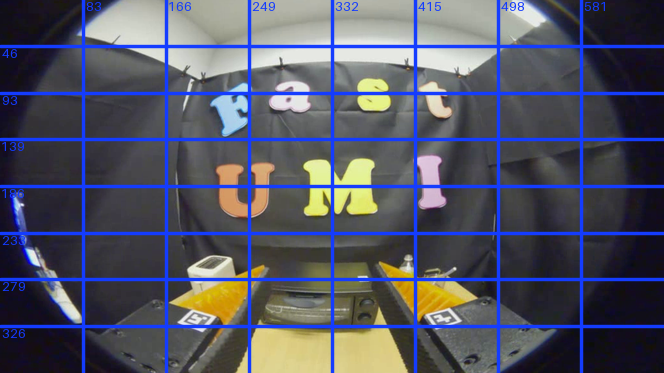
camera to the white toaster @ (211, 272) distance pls Approximately 573 millimeters
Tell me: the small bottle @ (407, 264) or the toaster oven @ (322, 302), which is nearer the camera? The toaster oven
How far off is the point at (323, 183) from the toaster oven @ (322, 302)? Approximately 647 millimeters
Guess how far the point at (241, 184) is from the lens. Approximately 969 millimeters
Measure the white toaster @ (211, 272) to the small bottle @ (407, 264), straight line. Approximately 678 millimeters
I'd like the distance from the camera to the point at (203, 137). Approximately 996 millimeters
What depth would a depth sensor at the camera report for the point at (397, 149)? Approximately 1041 millimeters
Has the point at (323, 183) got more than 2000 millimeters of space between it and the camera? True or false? False
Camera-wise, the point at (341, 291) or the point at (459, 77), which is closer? The point at (341, 291)
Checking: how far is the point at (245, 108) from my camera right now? Approximately 1053 millimeters
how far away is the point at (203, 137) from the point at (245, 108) Approximately 307 millimeters
